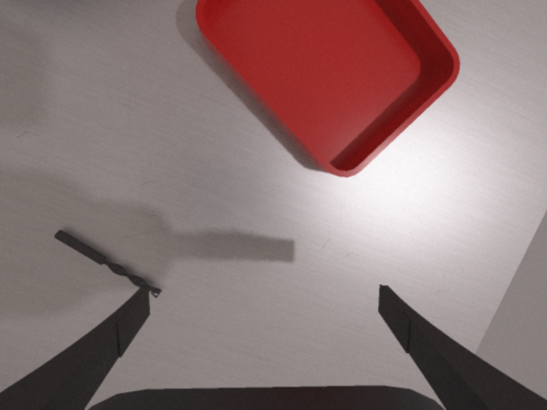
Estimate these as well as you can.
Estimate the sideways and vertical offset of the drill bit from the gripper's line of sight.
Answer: Left by 81 mm, up by 3 mm.
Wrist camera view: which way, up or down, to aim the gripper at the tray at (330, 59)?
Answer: Up.
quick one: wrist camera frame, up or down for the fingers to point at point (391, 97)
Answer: Up.
